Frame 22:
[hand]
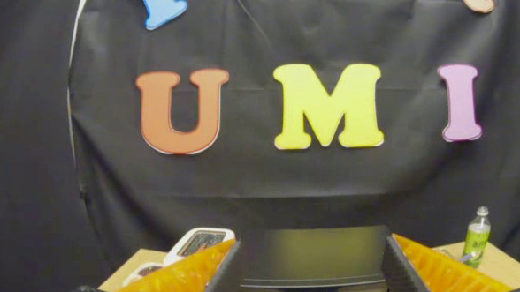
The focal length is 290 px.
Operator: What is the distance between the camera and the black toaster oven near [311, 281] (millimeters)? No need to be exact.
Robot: 392 mm
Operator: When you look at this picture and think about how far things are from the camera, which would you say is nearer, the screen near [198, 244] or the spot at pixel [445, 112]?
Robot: the screen near [198, 244]
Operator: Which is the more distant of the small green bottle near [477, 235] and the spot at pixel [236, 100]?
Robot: the spot at pixel [236, 100]
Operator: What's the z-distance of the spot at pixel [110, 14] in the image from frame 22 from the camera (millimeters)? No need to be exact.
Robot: 866 mm
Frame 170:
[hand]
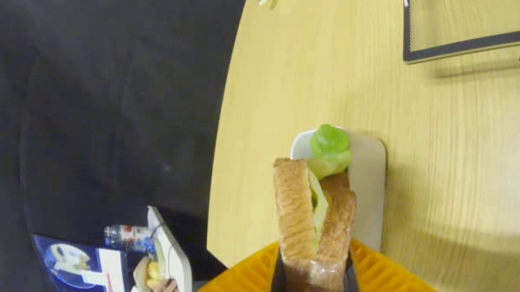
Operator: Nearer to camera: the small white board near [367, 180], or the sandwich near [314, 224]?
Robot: the sandwich
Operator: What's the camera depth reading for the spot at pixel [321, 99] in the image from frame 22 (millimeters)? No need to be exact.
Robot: 844 mm
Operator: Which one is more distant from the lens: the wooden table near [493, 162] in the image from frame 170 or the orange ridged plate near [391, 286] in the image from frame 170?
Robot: the wooden table
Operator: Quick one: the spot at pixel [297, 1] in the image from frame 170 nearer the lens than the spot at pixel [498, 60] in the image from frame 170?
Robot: nope
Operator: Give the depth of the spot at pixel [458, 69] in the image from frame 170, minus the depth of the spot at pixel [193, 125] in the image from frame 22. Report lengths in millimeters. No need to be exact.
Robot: -712 mm
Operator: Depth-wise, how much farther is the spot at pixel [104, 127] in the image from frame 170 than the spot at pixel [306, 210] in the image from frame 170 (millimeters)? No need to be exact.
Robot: 673 mm
